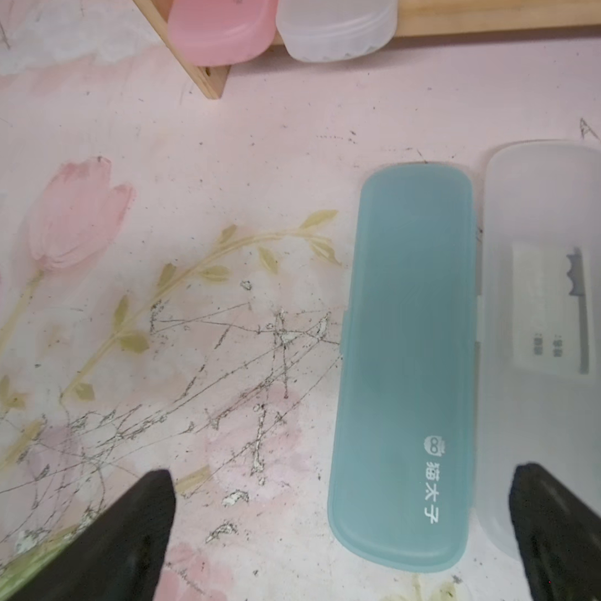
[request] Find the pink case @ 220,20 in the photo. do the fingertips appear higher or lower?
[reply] lower
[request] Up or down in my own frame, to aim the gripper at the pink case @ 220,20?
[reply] up
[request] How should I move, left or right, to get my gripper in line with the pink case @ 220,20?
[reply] left
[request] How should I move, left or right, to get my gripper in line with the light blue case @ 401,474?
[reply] right
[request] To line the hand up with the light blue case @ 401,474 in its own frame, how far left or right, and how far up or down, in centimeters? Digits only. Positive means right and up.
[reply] 3, -9
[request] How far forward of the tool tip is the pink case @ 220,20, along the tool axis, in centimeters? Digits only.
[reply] 22
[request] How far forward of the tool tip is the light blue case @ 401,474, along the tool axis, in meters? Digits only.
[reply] 0.07
